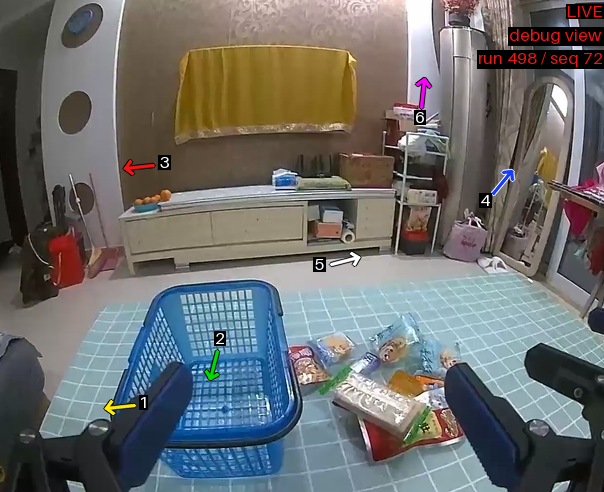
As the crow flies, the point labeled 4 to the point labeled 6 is 0.95 m.
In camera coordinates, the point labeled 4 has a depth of 1.77 m.
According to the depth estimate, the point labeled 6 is 1.86 m from the camera.
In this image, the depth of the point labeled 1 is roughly 0.32 m.
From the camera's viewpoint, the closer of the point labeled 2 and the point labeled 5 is the point labeled 2.
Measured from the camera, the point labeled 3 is 1.75 m away.
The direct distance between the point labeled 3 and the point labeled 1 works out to 1.87 m.
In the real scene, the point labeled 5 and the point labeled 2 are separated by 1.54 m, point to point.
